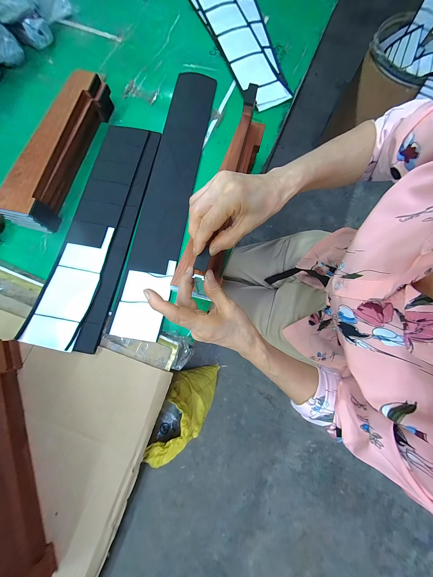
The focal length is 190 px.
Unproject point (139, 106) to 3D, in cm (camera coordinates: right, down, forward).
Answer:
(-19.0, -44.9, 47.7)

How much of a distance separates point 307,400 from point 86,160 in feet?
2.03

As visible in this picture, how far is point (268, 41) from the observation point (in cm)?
51.5

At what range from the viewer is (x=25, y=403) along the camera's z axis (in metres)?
0.34

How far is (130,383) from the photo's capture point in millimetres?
341

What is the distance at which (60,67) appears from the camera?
0.51m

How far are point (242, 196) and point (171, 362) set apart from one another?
0.976 feet

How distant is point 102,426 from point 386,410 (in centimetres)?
39.5

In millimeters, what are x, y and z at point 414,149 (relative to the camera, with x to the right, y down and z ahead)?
(214, -149, 208)

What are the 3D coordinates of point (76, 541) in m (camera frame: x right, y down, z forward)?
(-0.206, 0.373, 0.285)

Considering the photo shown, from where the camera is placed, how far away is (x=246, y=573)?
84.3 cm

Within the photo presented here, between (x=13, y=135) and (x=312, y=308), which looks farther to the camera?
(x=13, y=135)

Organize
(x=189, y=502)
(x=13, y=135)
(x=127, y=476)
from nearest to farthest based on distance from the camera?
(x=127, y=476) → (x=13, y=135) → (x=189, y=502)

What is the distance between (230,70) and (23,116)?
54.4cm

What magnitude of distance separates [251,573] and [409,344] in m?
1.39

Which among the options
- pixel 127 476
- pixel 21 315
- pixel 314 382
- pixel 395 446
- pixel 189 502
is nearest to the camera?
pixel 395 446

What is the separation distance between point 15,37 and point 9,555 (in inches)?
40.67

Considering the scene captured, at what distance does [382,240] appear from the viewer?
0.629ft

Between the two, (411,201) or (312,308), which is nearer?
(411,201)

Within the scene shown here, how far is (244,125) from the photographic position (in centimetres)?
30.8

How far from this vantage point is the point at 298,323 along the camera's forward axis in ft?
1.42

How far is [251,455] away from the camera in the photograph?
907 mm

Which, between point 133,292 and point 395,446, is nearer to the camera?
point 395,446
